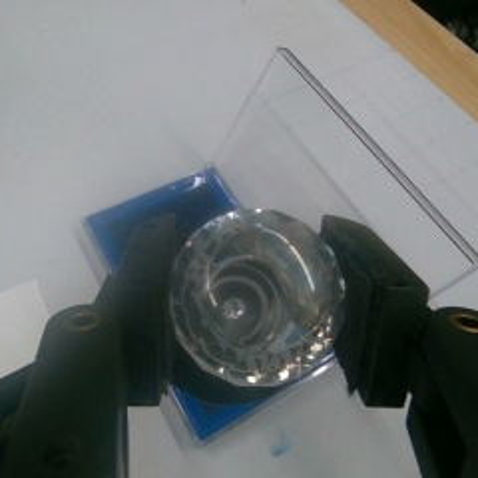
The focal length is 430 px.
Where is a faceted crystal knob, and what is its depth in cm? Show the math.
Pixel: (257, 283)
Edges: (257, 210), (257, 385)
Span in the image = 385 - 210 = 175 px
Real span ≈ 3.4 cm
Distance from the camera = focal length · real span / span in the image = 430 · 3.4 / 175 = 8.4 cm
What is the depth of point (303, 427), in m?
0.22
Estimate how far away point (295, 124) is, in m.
0.22
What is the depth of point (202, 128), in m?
0.31
